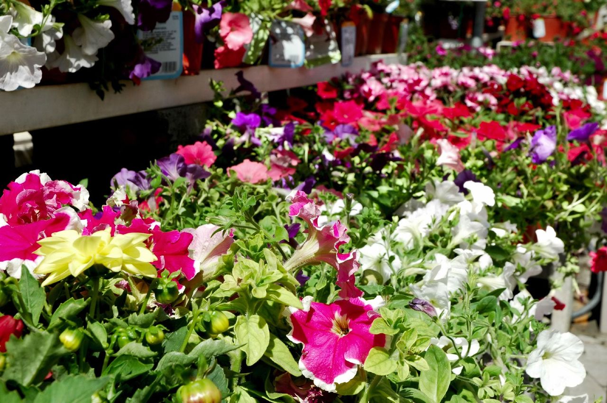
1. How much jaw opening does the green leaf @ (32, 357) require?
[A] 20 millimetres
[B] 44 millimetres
[B] 44 millimetres
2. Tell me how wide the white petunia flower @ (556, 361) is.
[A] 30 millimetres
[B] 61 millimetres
[B] 61 millimetres
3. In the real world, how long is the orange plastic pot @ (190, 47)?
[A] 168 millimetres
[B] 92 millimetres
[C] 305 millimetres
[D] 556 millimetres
[B] 92 millimetres
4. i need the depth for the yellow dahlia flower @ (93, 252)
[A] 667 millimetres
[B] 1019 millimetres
[A] 667 millimetres
